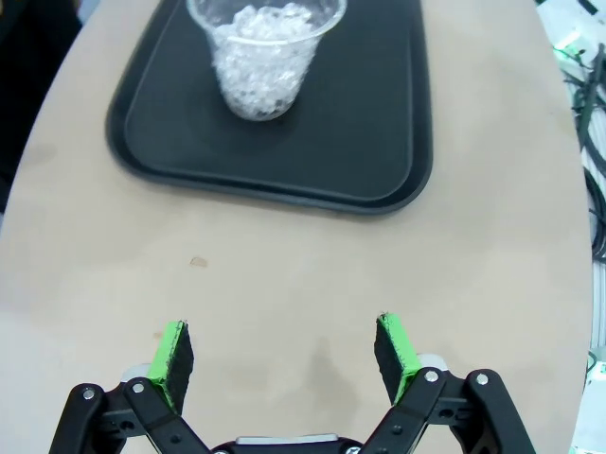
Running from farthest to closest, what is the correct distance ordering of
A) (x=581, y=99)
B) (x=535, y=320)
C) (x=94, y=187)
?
(x=581, y=99) > (x=535, y=320) > (x=94, y=187)

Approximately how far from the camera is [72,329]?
0.208 metres

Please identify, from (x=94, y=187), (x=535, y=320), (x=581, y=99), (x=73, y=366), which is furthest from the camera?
(x=581, y=99)

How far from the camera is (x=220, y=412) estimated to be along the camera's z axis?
8.39 inches

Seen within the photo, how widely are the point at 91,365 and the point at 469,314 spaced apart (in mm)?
297

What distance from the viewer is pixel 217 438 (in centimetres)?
20.9

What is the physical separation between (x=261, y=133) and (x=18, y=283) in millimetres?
234

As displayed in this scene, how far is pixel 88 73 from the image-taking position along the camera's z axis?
247 mm

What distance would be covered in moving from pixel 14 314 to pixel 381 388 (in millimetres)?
296

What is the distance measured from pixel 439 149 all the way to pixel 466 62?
12.5 cm

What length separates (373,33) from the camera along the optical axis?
0.291m

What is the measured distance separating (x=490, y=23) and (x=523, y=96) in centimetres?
11.2

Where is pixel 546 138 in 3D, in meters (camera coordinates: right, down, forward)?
(0.274, -0.105, 0.306)

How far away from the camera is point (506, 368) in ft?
0.815

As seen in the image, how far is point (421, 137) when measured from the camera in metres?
0.270

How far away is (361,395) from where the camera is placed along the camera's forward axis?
0.229m

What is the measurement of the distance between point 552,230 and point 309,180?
0.252 meters

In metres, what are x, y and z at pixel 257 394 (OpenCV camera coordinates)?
(-0.032, 0.114, 0.220)

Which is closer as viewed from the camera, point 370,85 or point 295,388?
point 295,388

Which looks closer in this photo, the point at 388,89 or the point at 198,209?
the point at 198,209

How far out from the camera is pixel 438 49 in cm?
30.4

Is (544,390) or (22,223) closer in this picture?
(22,223)

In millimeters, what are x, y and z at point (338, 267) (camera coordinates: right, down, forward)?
(26, 26, 246)
